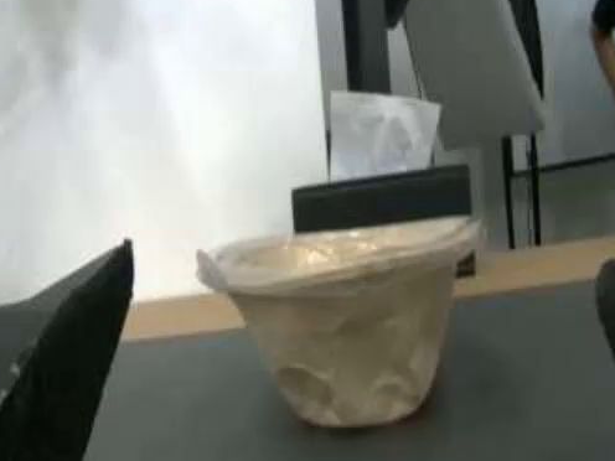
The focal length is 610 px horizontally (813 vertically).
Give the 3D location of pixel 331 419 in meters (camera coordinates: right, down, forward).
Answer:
(0.011, 0.067, 0.283)

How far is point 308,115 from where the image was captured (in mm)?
852

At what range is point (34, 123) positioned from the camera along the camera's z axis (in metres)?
0.87

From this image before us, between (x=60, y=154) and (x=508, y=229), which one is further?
(x=508, y=229)

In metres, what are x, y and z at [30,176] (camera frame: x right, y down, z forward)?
(-0.402, -0.059, 0.877)

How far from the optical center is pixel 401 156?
69.1 cm

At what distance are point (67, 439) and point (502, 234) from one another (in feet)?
9.84

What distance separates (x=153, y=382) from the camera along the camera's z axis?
0.43 meters

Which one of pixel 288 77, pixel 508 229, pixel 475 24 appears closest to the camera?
pixel 288 77

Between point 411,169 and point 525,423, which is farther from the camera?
point 411,169

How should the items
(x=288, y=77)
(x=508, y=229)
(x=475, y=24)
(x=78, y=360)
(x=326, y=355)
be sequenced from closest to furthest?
1. (x=78, y=360)
2. (x=326, y=355)
3. (x=288, y=77)
4. (x=475, y=24)
5. (x=508, y=229)

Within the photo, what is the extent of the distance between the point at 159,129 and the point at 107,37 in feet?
0.40

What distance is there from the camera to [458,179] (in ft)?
2.12

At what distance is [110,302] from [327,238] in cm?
30.4

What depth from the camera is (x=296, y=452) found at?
282 millimetres

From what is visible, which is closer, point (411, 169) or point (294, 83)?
point (411, 169)

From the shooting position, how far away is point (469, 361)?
1.199 ft

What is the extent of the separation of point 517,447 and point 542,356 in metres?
0.12

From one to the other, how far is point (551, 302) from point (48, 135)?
70.8cm

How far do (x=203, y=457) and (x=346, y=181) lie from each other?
1.347ft

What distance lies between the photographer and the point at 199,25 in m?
0.86

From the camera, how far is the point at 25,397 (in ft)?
0.28

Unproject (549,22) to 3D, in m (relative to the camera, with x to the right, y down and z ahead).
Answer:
(1.084, -0.697, 2.703)
